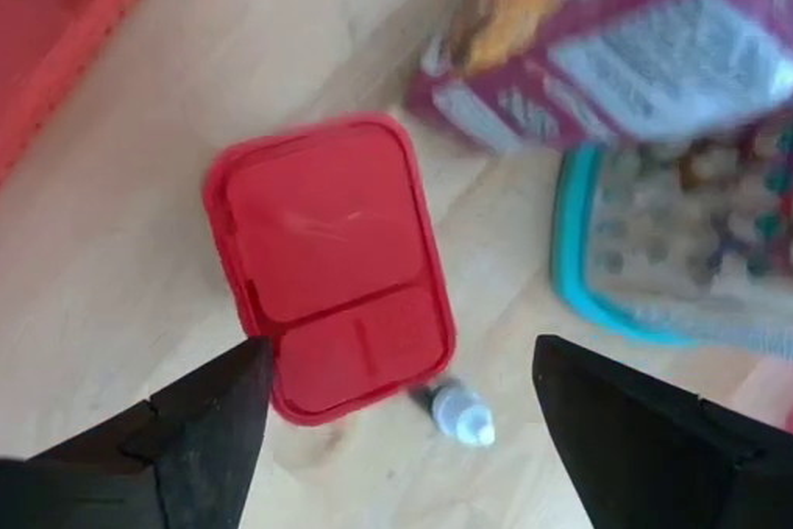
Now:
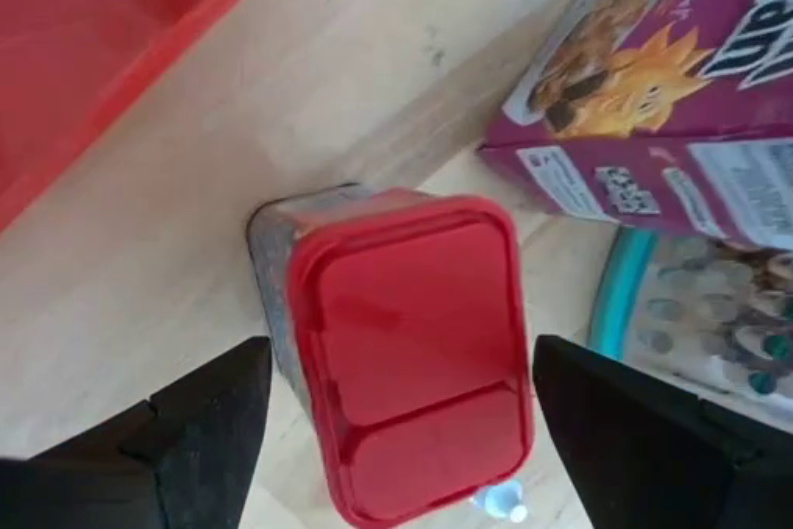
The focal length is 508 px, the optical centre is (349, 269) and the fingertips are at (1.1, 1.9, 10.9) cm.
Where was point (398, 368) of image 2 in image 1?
[309, 271]
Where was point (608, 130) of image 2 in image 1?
[494, 59]
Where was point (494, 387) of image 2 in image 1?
[410, 284]
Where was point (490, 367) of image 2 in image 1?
[403, 264]
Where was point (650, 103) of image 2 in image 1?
[521, 26]
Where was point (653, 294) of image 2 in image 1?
[602, 216]
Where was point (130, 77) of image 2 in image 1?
[55, 64]
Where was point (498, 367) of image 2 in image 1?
[411, 264]
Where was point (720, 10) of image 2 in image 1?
out of view
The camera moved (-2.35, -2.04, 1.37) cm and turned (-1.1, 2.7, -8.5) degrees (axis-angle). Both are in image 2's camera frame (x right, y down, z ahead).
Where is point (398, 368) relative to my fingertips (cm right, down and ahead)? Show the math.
Same point in image 1: (309, 271)
Lens distortion: small
Without the rotation = (309, 271) rotated by (1.1, -2.7, 8.5) degrees = (286, 254)
Disparity in y = 254 - 368 = -114 px
Pixels from centre = 254 - 269 = -15 px
Depth = (focal length · move down - pixels from centre · move ahead) / disparity = (508 · (-2.04) - (-15) · 1.37) / (-114) = (-1036.32 - (-20.55)) / (-114) = -1015.77 / (-114) = 8.9 cm
Right of the camera = (x - centre x) · depth / focal length = (398 - 349) · 8.9 / 508 = 0.9 cm
Down from the camera = (y - centre y) · depth / focal length = (368 - 269) · 8.9 / 508 = 1.7 cm
From the fingertips = (right, down, depth) - fingertips = (0.9, 1.7, 8.9) - (1.1, 1.9, 10.9) = (-0.2, -0.2, -2.0) cm
Between the fingers? yes
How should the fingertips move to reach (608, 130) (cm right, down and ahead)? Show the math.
Same point in image 1: (494, 59)
Lens distortion: small
Without the rotation = (494, 59) rotated by (1.1, -2.7, 8.5) degrees = (499, 72)
Disparity in x = 499 - 608 = -109 px
Pixels from centre = 499 - 349 = 150 px
Depth = (focal length · move right - pixels from centre · move ahead) / disparity = (508 · (-2.35) - 150 · 1.37) / (-109) = (-1193.8 - 205.5) / (-109) = -1399.3 / (-109) = 12.8 cm
Right of the camera = (x - centre x) · depth / focal length = (608 - 349) · 12.8 / 508 = 6.5 cm
Down from the camera = (y - centre y) · depth / focal length = (130 - 269) · 12.8 / 508 = -3.5 cm
From the fingertips = (right, down, depth) - fingertips = (6.5, -3.5, 12.8) - (1.1, 1.9, 10.9) = (5.4, -5.4, 1.9) cm
Between the fingers? no
